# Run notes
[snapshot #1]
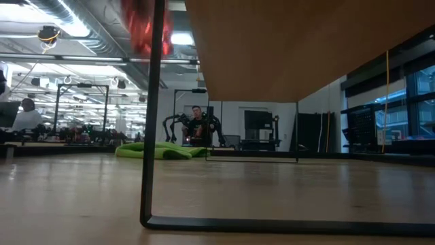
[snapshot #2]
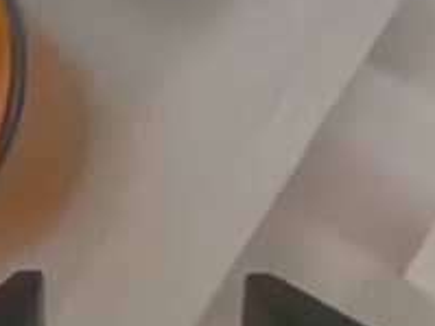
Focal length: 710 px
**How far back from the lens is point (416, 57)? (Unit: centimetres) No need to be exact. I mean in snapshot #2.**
41

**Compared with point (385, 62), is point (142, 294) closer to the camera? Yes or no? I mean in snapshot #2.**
Yes

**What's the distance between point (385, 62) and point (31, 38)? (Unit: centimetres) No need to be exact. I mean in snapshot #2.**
21

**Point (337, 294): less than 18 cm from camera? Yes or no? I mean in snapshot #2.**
No

